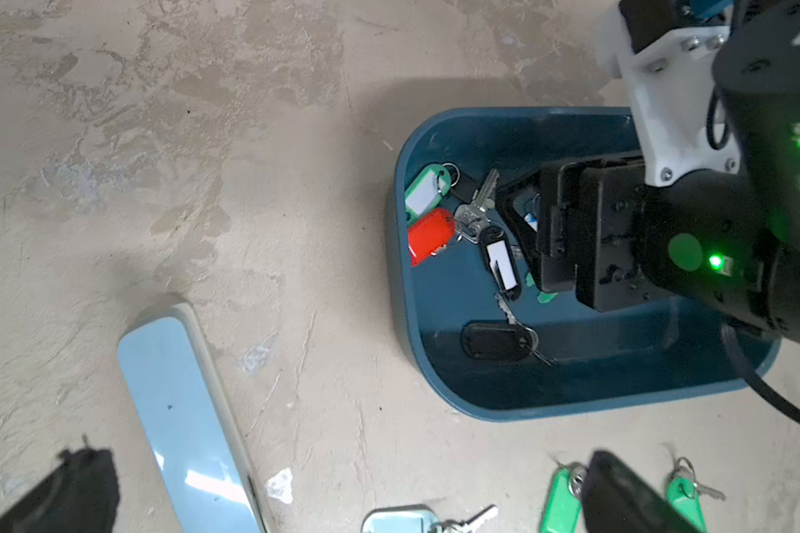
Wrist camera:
My hand camera: how far up or down to the green tag at column 560, row 508 from my aim (millimeters)? Roughly is fine. Answer: down: 215
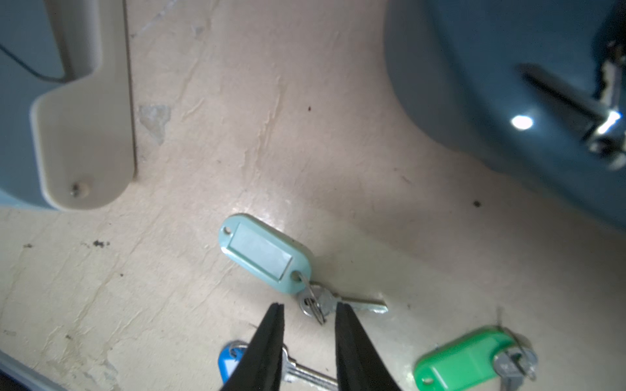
My hand camera: how far up or down to the pale teal-tagged key at column 257, row 246 from my aim (millimeters)? Roughly is fine. Answer: up: 20
